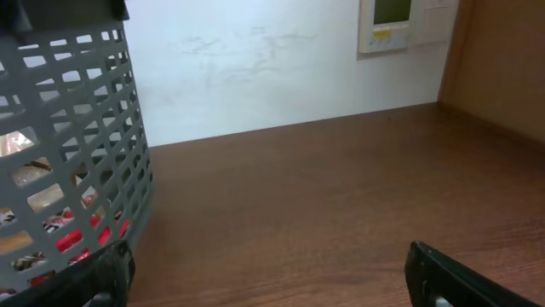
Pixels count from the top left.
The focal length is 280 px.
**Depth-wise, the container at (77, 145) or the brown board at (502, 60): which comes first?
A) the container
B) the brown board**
A) the container

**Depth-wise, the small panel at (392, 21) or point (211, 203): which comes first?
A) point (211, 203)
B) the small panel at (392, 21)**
A) point (211, 203)

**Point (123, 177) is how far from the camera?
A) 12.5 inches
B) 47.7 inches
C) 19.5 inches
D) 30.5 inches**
A) 12.5 inches

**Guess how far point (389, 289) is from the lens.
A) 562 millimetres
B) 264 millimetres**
B) 264 millimetres

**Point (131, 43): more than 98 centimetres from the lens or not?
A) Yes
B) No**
B) No

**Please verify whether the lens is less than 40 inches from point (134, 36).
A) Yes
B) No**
A) Yes

